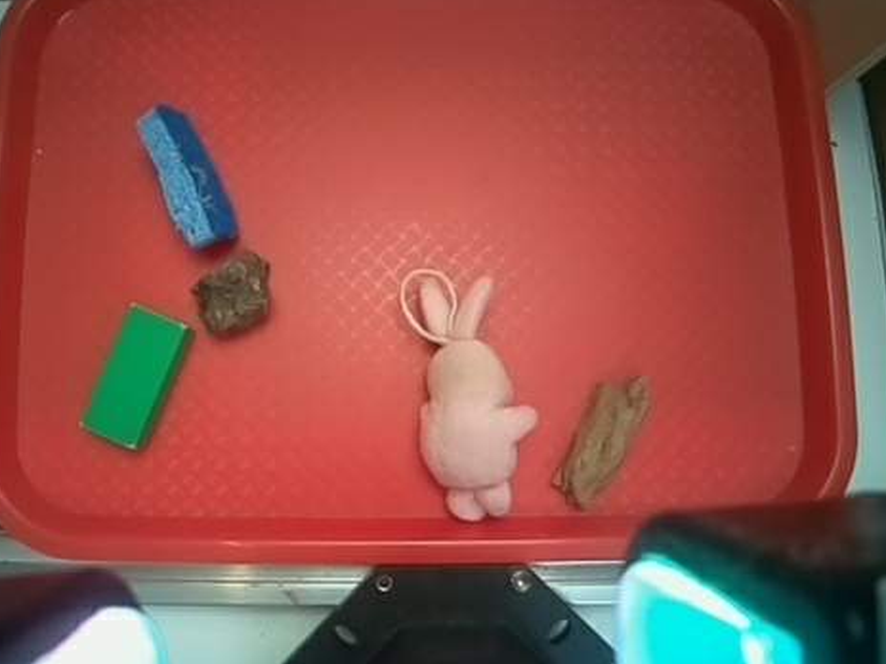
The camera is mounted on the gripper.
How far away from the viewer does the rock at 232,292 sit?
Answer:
0.270 m
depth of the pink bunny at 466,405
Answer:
0.263 m
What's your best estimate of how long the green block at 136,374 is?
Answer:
0.061 m
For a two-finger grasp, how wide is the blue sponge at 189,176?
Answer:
0.025 m
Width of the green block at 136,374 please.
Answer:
0.033 m
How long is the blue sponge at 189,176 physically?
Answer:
0.064 m
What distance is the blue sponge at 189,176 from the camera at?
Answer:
0.269 m
